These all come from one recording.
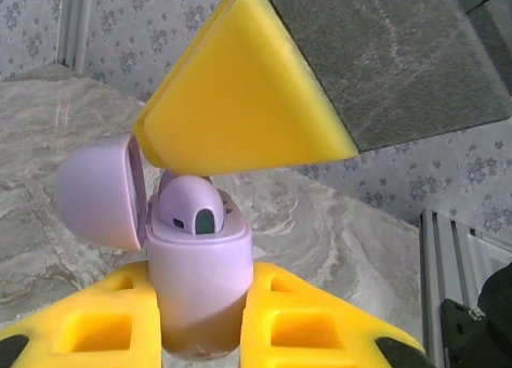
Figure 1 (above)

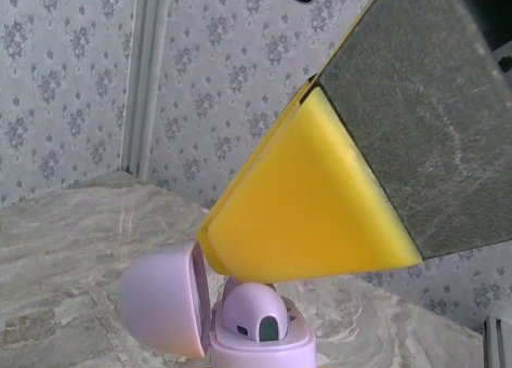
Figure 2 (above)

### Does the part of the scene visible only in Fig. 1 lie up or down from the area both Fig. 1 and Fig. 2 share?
Down

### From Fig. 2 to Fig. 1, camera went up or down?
Down

